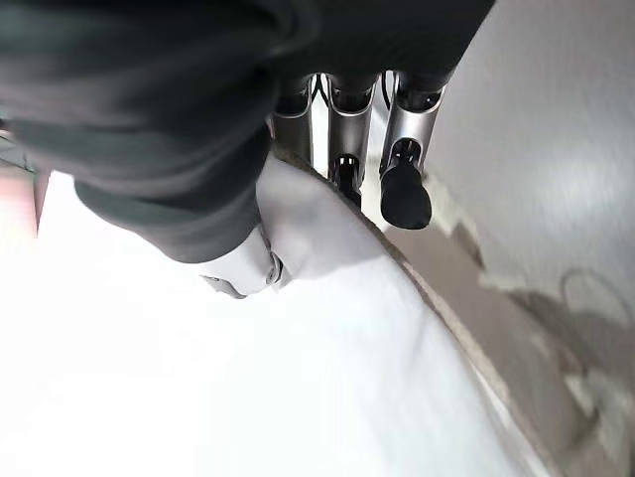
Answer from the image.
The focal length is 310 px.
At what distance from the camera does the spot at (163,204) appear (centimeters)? 7.1 centimeters
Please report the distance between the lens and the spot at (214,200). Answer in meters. 0.073 meters
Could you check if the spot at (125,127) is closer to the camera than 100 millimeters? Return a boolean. true
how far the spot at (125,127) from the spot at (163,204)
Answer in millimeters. 22 millimeters
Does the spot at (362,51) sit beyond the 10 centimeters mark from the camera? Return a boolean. false
